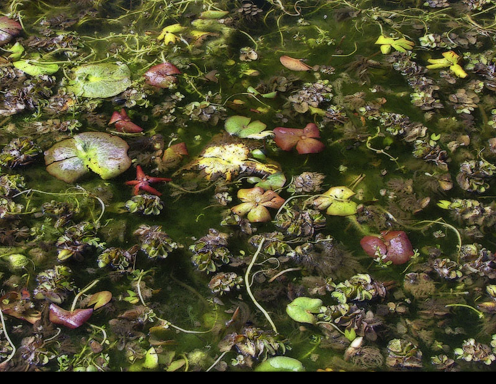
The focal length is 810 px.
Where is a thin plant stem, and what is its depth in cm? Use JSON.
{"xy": [249, 289], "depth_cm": 114.6}
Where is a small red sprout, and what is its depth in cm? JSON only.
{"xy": [145, 182], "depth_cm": 123.9}
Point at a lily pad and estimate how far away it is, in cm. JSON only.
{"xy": [87, 157], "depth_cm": 126.9}
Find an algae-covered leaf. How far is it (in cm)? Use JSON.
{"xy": [229, 161], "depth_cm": 126.9}
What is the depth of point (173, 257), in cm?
117.6
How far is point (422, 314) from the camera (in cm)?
113.4
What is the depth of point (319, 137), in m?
1.305
